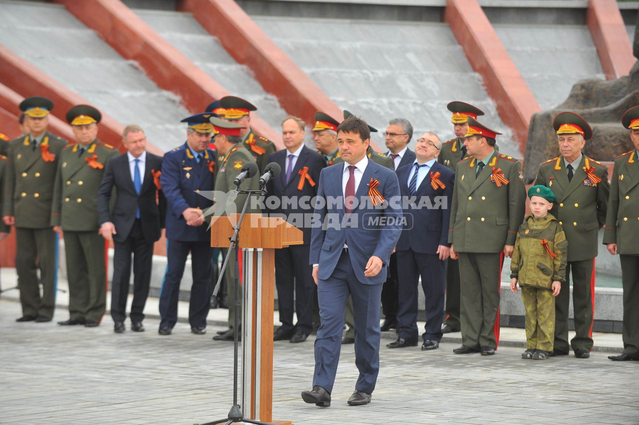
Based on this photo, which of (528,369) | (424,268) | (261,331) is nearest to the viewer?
(261,331)

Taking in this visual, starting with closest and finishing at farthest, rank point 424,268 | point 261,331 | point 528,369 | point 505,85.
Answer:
point 261,331 → point 528,369 → point 424,268 → point 505,85

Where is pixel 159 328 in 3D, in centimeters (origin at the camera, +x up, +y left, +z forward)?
(-128, 175, 2008)

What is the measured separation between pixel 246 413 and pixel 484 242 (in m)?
6.58

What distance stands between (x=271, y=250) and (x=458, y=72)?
34147mm

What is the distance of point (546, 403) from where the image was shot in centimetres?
1259

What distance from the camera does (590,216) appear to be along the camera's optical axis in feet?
55.5

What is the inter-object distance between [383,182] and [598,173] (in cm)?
430

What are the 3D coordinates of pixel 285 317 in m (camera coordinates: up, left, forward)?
(-1.12, 0.36, 19.42)

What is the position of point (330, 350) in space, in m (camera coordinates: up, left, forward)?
(-0.96, -0.08, 12.70)

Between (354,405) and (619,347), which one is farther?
(619,347)

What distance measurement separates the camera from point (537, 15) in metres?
50.9

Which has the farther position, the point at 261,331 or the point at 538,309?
the point at 538,309

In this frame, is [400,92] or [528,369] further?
[400,92]

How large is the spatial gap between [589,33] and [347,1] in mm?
6907

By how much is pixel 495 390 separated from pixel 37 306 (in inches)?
382

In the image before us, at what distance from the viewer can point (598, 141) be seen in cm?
2430

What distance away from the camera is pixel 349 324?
19062 millimetres

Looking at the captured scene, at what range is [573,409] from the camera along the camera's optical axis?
1218 centimetres

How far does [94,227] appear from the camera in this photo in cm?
2117

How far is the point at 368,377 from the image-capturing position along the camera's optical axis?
1295cm

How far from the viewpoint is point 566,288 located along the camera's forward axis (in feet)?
56.0

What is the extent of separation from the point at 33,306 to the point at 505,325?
19.4ft
